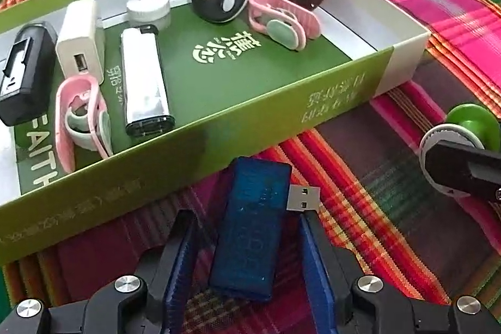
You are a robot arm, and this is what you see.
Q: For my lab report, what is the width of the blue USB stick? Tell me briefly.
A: The width of the blue USB stick is 0.9 inches.
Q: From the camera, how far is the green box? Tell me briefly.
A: Seen from the camera, the green box lies at a depth of 4.6 inches.
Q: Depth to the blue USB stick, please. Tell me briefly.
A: The distance from the camera to the blue USB stick is 4.4 inches.
